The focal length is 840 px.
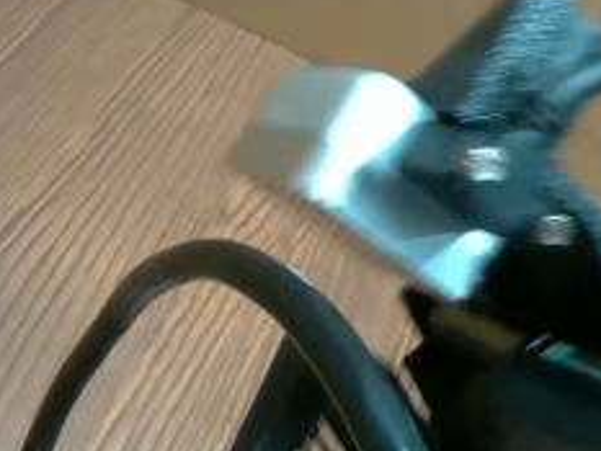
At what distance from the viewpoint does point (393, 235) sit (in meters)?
0.135

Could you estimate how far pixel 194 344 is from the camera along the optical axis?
1.970ft

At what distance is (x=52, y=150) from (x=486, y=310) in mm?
558

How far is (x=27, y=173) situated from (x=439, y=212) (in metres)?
0.577

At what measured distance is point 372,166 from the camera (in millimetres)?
131

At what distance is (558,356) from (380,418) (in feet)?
0.299

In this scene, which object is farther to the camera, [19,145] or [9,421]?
[19,145]

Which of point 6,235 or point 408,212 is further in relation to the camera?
point 6,235

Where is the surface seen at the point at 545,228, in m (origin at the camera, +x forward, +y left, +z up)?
(0.138, -0.041, 0.000)

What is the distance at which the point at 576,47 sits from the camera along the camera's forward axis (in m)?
0.135

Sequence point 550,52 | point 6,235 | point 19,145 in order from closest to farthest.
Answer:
point 550,52, point 6,235, point 19,145

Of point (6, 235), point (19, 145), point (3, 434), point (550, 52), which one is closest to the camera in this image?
point (550, 52)

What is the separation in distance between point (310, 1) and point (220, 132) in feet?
0.582

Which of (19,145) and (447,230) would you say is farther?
(19,145)

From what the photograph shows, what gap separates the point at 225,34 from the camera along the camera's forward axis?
2.863 feet

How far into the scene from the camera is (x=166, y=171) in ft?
2.337

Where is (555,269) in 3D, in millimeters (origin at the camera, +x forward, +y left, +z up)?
(160, -50, -8)

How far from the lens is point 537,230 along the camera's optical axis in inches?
5.42

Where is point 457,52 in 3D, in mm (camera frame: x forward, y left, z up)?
(135, -25, 28)

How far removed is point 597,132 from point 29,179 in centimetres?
52.5

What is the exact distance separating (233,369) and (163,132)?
23.8cm

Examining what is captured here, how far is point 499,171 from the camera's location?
129 mm

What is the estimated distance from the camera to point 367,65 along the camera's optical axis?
2.854ft
